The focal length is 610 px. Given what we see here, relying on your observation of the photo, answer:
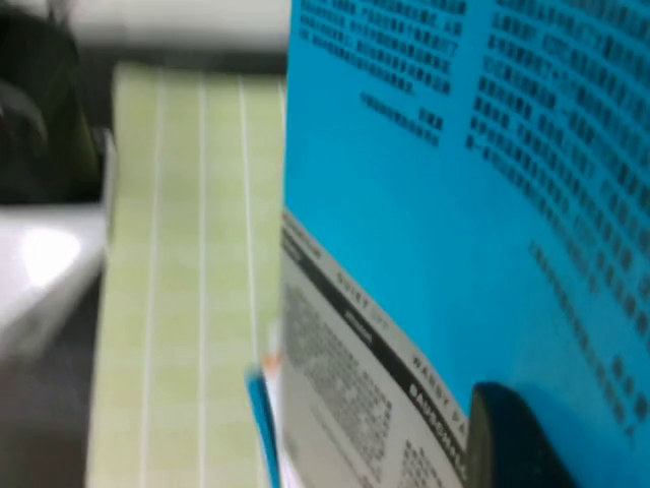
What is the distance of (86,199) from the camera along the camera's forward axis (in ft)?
1.611

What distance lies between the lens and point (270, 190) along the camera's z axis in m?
0.516

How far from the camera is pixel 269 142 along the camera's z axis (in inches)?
21.34

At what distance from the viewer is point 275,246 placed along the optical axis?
48.7 centimetres

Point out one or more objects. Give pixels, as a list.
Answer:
- cover (427, 183)

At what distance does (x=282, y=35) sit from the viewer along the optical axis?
1.991 feet

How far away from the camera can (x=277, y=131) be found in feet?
1.802

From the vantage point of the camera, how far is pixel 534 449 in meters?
0.085
